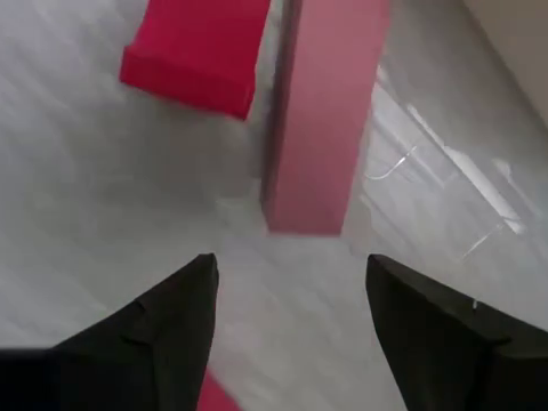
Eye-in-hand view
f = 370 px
State the lateral offset of the red block located at (194, 51) with respect to the gripper tips.
Answer:
Left: 26 mm.
Are my finger tips less than 20 mm off from the pinkish bar located at (324, 114)?
Answer:
No.
on the wrist cam picture how far up or down is the red block located at (194, 51) from where the fingers aim
Answer:
Up: 59 mm.
